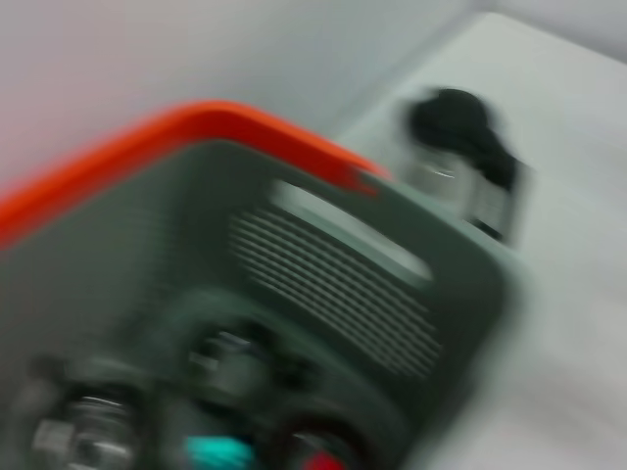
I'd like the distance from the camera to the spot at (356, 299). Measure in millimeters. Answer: About 417 millimeters from the camera.
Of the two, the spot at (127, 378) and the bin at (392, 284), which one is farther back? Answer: I'd go with the spot at (127, 378).
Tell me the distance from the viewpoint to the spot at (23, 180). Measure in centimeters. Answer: It's 35.0 centimeters away.
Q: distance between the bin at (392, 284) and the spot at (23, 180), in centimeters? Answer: Best guess: 23.1 centimeters.
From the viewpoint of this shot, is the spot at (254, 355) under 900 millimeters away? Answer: yes
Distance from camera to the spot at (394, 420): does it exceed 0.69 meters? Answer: no
